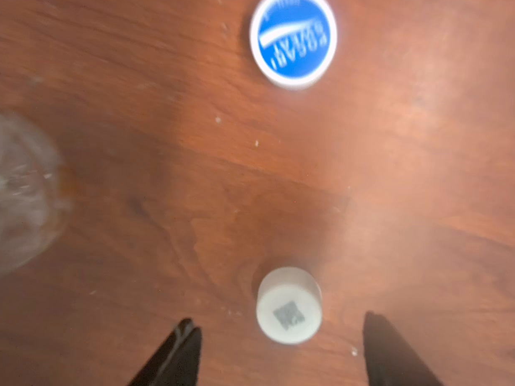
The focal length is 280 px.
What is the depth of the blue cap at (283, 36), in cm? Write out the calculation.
Actual size ≈ 3.2 cm
Edge pixels: (249, 36), (336, 36)
Size in the image = 336 − 249 = 87 px
Distance = focal length × actual size ÷ size in the image = 280 × 3.2 ÷ 87 = 10.3 cm
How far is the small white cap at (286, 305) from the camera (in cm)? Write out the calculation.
Actual size ≈ 2.9 cm
Edge pixels: (256, 305), (321, 305)
Size in the image = 321 − 256 = 65 px
Distance = focal length × actual size ÷ size in the image = 280 × 2.9 ÷ 65 = 12.5 cm
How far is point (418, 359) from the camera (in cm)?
6.9
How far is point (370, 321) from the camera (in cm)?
9.2
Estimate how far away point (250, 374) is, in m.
0.152
